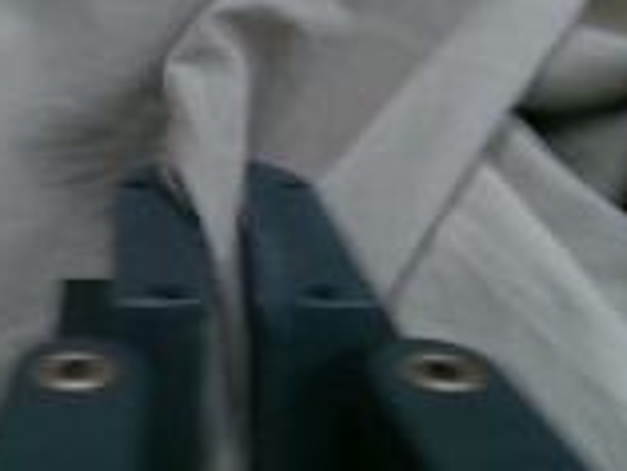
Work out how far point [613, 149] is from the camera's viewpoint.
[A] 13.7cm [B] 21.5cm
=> A
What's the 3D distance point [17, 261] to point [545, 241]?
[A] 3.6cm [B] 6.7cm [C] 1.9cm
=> B
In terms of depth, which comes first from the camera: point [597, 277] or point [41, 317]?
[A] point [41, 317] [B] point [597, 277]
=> A
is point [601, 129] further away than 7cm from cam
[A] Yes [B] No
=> A
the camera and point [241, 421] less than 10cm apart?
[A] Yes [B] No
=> A
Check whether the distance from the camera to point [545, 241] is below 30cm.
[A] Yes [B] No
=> A
